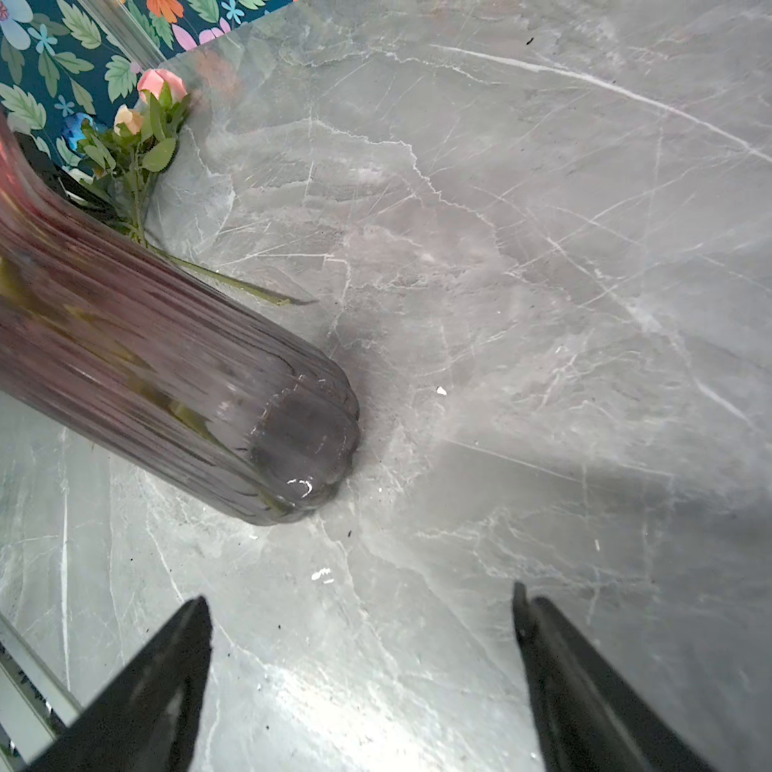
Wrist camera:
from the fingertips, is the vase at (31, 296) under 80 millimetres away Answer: Nope
